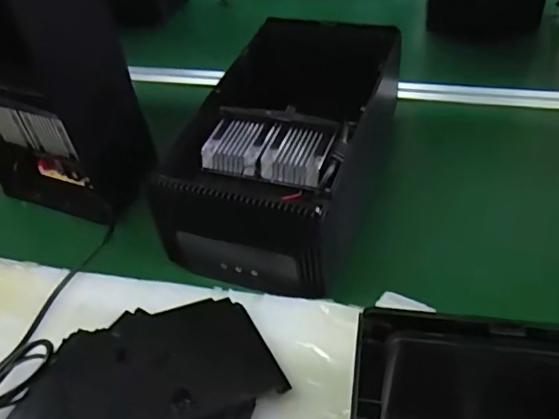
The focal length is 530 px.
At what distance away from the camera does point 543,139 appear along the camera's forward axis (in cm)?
97.7

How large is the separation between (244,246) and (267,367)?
0.135m

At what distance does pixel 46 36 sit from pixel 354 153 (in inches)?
13.57

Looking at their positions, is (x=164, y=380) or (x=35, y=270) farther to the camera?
(x=35, y=270)

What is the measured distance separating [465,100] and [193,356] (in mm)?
822

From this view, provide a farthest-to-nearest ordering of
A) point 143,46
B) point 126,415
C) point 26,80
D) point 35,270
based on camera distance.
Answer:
point 143,46 → point 35,270 → point 26,80 → point 126,415

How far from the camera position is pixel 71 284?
23.74 inches

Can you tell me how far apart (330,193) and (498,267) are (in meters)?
0.347

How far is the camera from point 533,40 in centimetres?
99.5

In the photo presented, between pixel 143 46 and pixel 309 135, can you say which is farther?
pixel 143 46

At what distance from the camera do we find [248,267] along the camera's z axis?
0.578 metres

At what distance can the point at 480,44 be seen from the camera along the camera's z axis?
101.6 centimetres

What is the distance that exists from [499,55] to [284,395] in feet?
2.712

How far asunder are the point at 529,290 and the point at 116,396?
0.525 metres

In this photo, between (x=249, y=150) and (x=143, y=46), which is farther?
(x=143, y=46)

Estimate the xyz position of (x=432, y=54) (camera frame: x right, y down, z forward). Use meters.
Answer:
(0.301, -0.305, 1.047)

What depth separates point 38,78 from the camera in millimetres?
574

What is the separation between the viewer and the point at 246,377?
484mm

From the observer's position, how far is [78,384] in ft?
1.502

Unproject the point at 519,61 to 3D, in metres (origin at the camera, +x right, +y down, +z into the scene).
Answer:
(0.460, -0.284, 1.020)

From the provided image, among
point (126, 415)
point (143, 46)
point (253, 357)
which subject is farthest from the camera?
point (143, 46)

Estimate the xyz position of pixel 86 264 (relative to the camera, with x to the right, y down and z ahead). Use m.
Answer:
(-0.229, 0.066, 0.634)

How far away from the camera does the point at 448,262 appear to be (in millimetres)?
744
